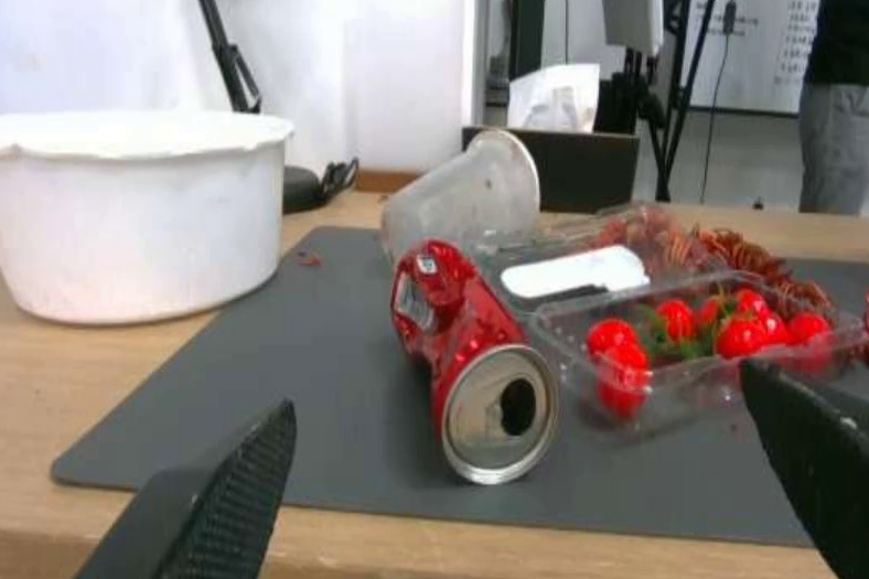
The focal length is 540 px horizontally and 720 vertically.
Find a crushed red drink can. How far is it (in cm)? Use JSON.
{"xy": [493, 387], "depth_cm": 23.1}
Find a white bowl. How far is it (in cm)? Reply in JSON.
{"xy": [122, 216], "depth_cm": 33.3}
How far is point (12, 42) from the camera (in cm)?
79.6
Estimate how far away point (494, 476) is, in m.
0.244
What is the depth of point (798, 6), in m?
2.412
